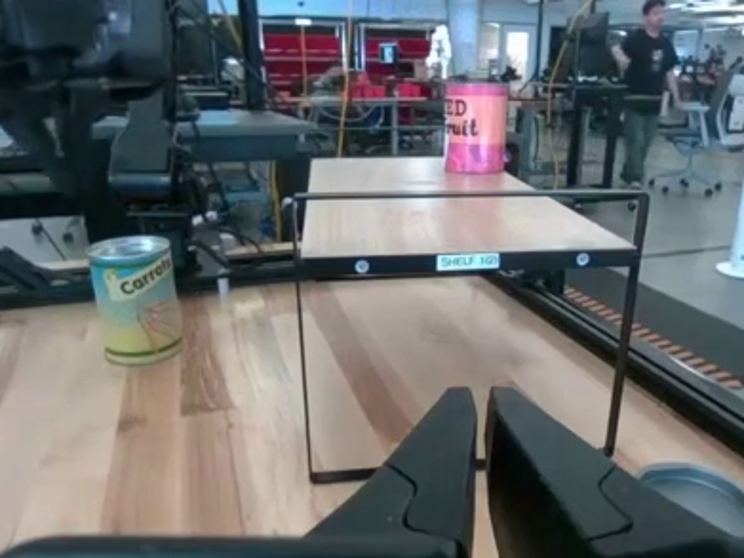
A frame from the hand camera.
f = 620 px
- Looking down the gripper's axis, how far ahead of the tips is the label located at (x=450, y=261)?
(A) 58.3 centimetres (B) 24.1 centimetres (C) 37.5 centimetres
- B
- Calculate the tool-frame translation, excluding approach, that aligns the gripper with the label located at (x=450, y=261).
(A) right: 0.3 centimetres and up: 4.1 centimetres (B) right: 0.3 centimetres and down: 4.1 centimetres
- B
